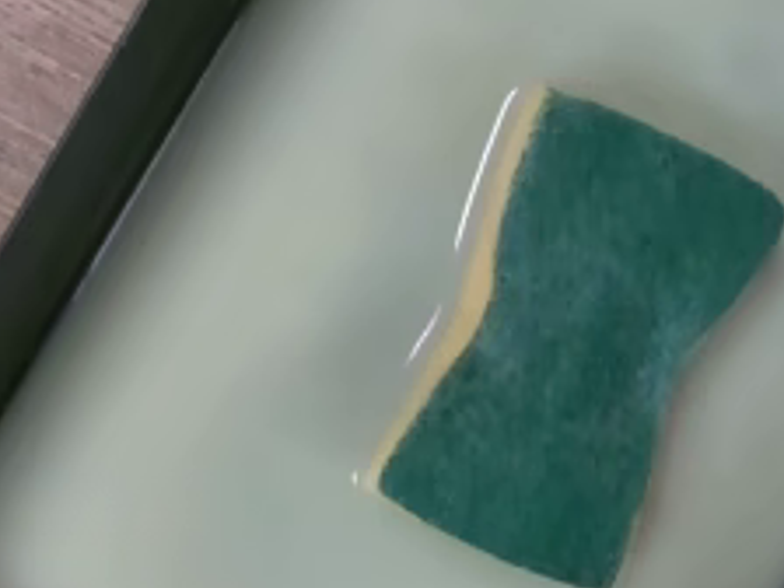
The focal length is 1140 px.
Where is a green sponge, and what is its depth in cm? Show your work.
Pixel: (628, 229)
Edge pixels: (468, 539), (660, 134)
Size in pixels = sqrt((660 - 468)^2 + (539 - 134)^2) = 448 px
Real size ≈ 8.7 cm
Distance = focal length * real size / size in pixels = 1140 * 8.7 / 448 = 22.1 cm
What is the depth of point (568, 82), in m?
0.242
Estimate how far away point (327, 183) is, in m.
0.240
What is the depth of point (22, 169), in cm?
23.6
